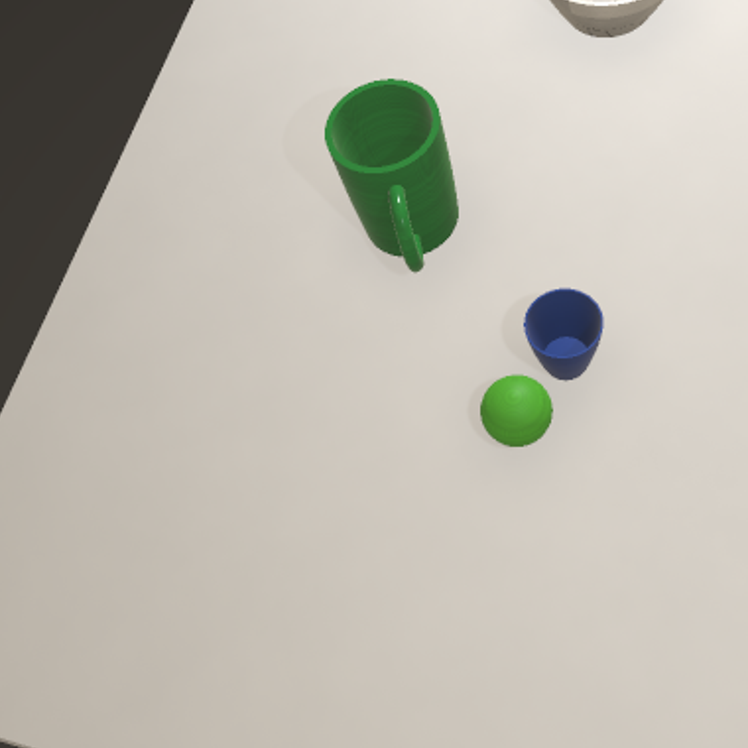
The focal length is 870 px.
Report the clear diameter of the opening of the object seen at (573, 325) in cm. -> 4.3
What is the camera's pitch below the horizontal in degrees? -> 61
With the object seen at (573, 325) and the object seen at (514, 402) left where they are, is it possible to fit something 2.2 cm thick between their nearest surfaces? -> No
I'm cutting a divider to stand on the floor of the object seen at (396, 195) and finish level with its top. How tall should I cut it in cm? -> 8.9
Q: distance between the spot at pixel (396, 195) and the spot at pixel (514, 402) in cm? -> 14.2
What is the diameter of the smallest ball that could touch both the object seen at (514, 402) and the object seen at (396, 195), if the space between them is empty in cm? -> 8.9
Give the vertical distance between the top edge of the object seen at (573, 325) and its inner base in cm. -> 4.4
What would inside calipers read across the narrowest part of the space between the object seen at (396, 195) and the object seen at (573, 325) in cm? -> 7.7
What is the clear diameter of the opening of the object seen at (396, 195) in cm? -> 6.2
